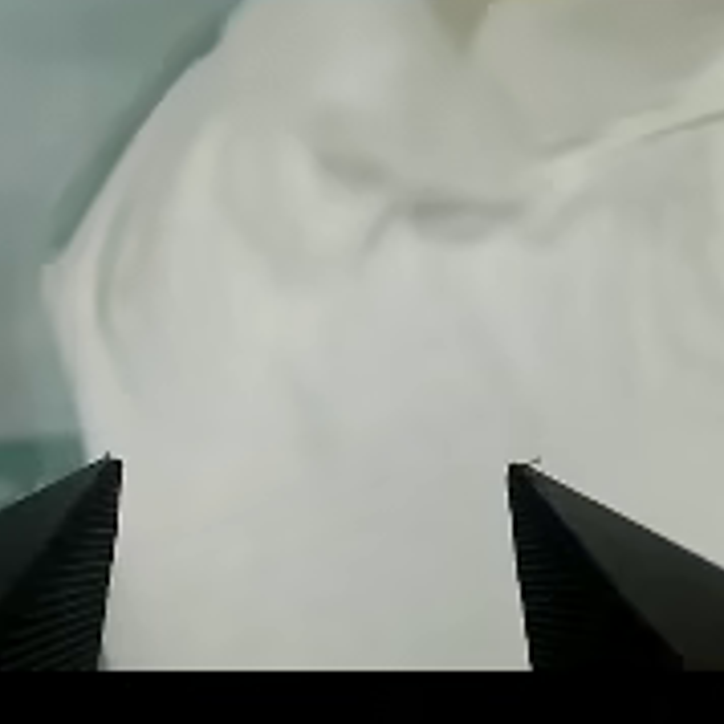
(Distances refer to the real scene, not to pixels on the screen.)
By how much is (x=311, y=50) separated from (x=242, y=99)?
0.090ft

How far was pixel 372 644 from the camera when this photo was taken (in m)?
0.37

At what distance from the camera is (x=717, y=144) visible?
39.3 centimetres

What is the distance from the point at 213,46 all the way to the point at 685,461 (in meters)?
0.27

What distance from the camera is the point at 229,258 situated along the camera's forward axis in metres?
0.30

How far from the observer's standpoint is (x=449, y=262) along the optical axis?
34.3cm

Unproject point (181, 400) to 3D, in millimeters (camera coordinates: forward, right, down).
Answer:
(306, -57, 12)

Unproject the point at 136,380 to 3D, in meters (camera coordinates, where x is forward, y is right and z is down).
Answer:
(0.297, -0.069, 0.006)

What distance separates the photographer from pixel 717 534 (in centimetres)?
45.5

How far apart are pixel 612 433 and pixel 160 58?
0.23m

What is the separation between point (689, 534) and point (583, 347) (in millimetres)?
119

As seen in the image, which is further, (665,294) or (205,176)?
(665,294)

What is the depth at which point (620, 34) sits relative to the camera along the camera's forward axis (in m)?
0.36

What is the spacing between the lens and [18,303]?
0.895ft

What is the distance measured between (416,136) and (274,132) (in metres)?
0.05

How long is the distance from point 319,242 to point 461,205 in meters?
0.06

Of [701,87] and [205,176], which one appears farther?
[701,87]

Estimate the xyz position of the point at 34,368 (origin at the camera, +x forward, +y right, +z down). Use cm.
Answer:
(28.0, -9.5, 0.2)

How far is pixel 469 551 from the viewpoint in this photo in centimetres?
38.2

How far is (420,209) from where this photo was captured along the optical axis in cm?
33.2

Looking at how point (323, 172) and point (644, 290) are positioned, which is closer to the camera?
point (323, 172)
